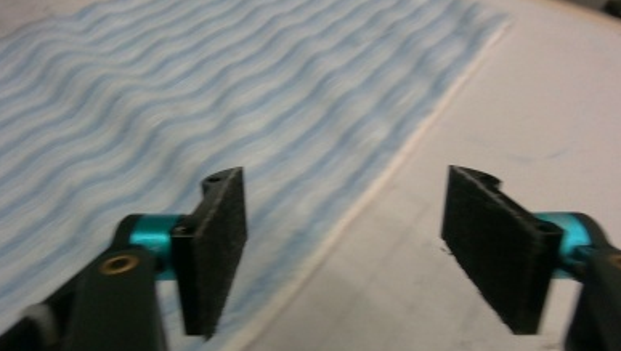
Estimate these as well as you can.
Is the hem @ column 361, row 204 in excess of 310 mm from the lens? no
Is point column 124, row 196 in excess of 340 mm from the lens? no
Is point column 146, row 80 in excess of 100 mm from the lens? yes
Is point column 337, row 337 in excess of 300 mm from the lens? no
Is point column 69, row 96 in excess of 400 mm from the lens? no
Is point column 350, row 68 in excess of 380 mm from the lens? no
